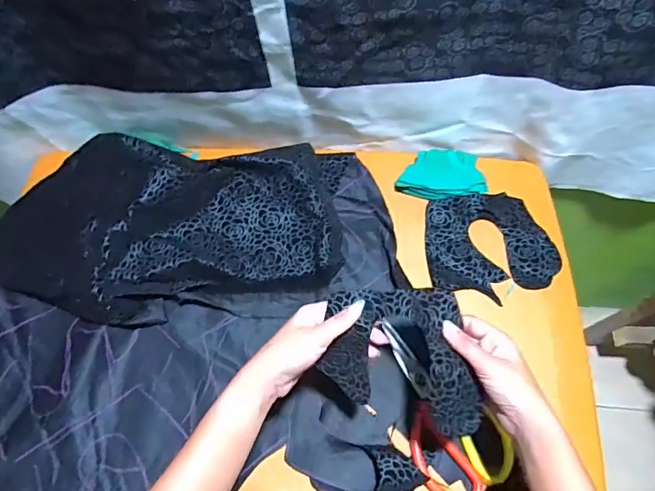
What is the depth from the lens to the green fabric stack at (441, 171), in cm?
63.5
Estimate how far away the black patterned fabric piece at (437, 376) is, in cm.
43.2
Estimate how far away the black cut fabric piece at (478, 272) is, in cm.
60.2
